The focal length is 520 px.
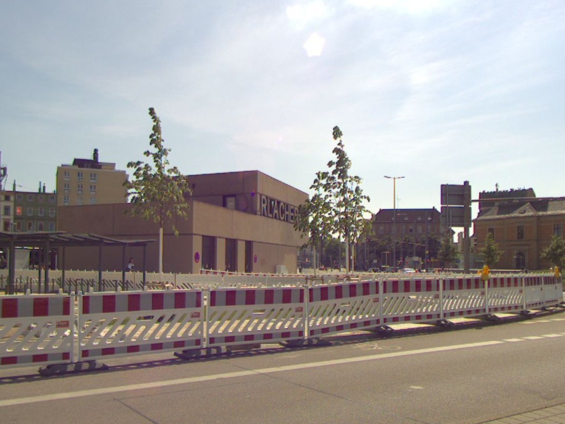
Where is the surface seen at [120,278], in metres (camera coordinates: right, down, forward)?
(-8.86, 3.50, 27.44)

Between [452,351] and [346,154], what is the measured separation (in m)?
9.96

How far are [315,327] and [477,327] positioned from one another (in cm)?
419

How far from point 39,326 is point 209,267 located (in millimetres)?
15712

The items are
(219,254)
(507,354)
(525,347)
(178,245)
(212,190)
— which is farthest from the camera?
(212,190)

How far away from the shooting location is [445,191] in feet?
103

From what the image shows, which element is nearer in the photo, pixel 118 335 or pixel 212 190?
pixel 118 335

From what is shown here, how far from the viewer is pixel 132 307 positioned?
25.2ft

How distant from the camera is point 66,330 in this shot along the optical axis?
9.72m

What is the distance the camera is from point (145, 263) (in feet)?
88.7

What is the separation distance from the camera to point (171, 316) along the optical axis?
45.9 ft

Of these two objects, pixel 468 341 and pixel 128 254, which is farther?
pixel 128 254

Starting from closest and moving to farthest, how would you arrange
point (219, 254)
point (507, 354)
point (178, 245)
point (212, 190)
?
point (507, 354)
point (178, 245)
point (219, 254)
point (212, 190)

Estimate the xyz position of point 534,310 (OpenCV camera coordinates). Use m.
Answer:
(7.35, 2.81, 16.11)

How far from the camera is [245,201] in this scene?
116 feet

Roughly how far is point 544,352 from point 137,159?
10622mm

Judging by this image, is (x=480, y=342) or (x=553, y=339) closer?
(x=480, y=342)

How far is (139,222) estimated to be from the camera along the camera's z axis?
2737 cm

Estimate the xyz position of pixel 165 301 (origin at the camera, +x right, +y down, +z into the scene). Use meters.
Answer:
(-1.86, 1.36, 8.00)

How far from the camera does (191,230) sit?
2646 centimetres

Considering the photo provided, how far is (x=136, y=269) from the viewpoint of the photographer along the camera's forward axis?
920 inches

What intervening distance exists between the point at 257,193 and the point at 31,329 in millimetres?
25701

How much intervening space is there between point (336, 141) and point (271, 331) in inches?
385
